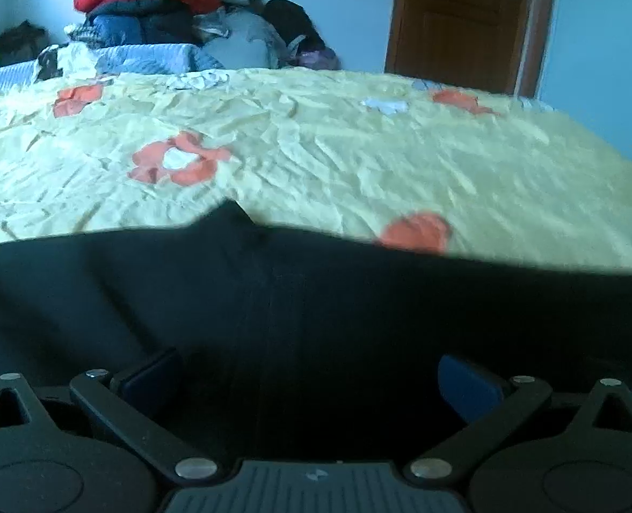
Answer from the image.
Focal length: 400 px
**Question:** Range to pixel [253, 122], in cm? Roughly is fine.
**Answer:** 41

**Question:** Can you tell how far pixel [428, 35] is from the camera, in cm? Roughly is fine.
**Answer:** 211

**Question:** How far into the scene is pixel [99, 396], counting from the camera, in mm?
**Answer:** 81

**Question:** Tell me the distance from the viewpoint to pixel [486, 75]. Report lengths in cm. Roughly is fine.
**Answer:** 225

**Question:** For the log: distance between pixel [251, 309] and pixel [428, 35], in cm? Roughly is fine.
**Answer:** 247

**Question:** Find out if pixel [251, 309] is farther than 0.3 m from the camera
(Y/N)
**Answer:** N

